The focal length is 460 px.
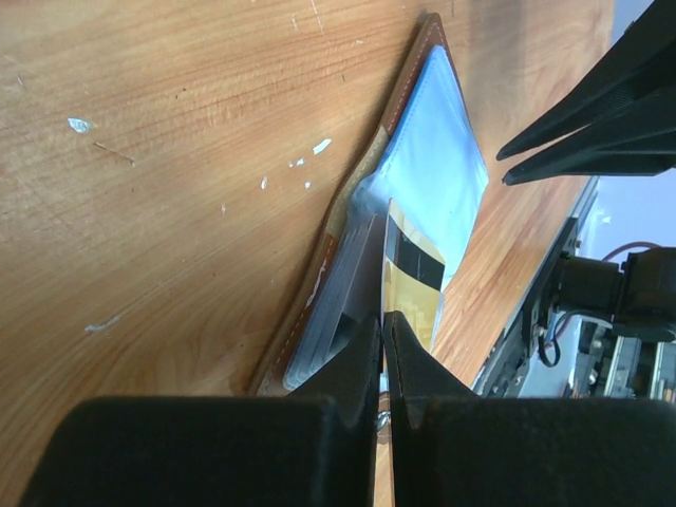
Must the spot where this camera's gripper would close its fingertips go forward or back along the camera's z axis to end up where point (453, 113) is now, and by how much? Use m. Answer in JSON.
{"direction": "forward", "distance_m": 0.040}

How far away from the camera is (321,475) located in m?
0.033

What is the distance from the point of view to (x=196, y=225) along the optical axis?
0.113m

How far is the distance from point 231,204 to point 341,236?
45 mm

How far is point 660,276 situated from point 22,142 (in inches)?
18.69

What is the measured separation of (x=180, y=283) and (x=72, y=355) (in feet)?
0.086

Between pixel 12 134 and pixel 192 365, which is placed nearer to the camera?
pixel 12 134

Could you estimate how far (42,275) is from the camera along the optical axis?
0.089 metres

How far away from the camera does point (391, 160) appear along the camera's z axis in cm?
16.2

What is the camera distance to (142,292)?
0.105 m

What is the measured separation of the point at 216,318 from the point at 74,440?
9.0cm

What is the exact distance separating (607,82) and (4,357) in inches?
8.21

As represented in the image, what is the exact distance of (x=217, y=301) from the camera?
0.402 feet

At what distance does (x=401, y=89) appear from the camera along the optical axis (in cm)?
16.8

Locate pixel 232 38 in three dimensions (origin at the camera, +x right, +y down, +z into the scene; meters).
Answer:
(-0.025, -0.051, 0.111)

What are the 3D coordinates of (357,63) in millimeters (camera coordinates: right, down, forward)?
(7, -62, 151)

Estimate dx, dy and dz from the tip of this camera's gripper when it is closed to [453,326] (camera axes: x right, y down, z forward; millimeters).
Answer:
(54, 24, 119)

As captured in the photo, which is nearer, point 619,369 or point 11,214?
point 11,214

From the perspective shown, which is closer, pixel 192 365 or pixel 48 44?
pixel 48 44

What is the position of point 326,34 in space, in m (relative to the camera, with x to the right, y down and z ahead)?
(-0.003, -0.065, 0.137)

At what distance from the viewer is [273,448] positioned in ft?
0.106

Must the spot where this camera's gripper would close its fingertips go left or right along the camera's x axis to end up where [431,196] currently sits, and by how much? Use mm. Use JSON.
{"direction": "right", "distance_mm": 23}

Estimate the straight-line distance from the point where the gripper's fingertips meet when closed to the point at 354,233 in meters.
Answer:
0.029

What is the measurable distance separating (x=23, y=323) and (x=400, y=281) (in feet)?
0.352

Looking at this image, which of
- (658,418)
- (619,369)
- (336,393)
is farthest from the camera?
(619,369)

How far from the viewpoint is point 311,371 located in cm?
13.8

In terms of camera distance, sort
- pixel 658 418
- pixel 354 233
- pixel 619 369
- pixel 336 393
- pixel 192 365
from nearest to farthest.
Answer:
pixel 658 418
pixel 336 393
pixel 192 365
pixel 354 233
pixel 619 369
